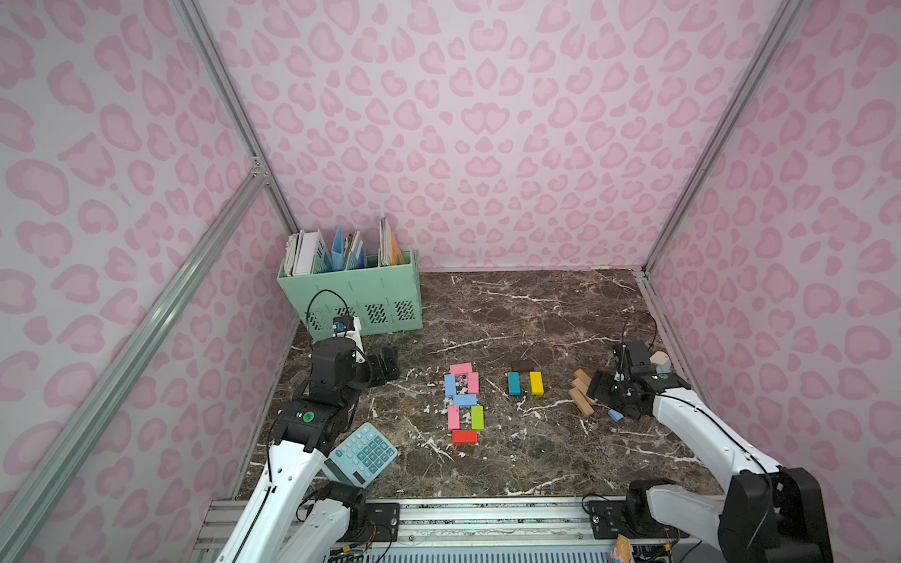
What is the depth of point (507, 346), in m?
1.037
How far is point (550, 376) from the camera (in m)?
0.979
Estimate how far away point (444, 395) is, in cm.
93.3
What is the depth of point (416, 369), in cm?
99.3
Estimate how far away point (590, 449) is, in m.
0.850
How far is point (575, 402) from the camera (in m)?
0.921
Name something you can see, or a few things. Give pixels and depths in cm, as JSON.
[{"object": "red block", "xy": [461, 436], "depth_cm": 86.7}, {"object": "dark brown block", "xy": [517, 365], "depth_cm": 99.3}, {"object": "green block", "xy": [477, 413], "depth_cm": 90.3}, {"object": "teal calculator", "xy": [361, 458], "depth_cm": 82.0}, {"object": "mint green file organizer", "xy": [385, 298], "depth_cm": 95.4}]
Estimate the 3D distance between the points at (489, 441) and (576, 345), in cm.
38.6
